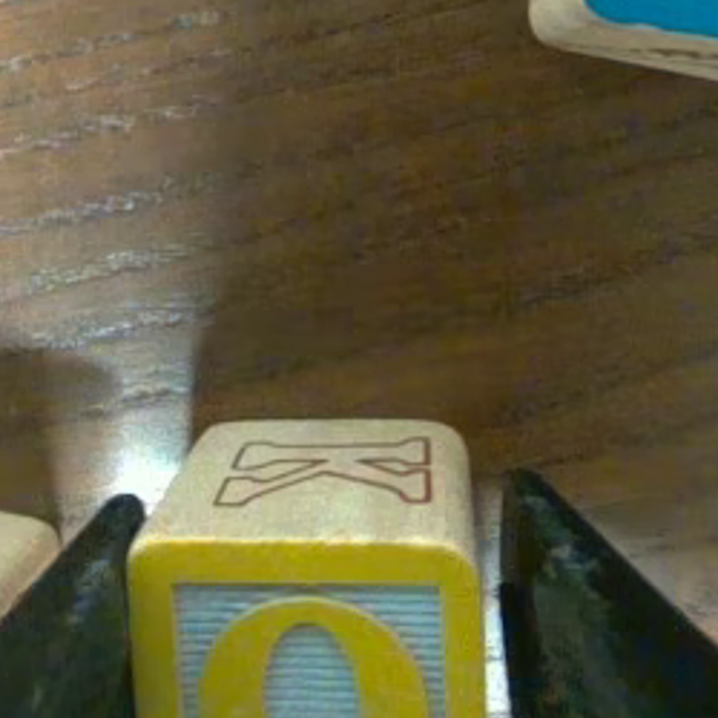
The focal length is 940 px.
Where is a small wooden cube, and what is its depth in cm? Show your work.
Location: (302, 575)
Opposite edges: (130, 583), (478, 583)
Span in pixels = 478 − 130 = 348 px
True span ≈ 2.9 cm
Depth = focal length × true span / span in pixels = 940 × 2.9 / 348 = 7.8 cm
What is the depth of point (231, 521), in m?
0.082
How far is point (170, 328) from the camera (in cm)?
11.1
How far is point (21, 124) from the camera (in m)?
0.111
